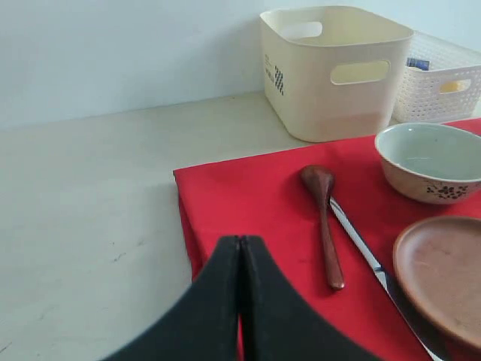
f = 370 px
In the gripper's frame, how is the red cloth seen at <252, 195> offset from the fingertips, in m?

0.014 meters to the right / 0.110 meters down / 0.281 meters forward

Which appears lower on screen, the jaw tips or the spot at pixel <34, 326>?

the spot at pixel <34, 326>

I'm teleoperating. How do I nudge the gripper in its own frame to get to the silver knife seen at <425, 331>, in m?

0.135 meters to the right / 0.140 meters down / 0.114 meters forward

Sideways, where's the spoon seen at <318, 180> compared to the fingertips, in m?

0.089 meters to the right

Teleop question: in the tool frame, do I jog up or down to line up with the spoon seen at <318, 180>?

down

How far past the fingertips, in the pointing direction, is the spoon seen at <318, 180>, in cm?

28.8 centimeters

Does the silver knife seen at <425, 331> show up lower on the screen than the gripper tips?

yes

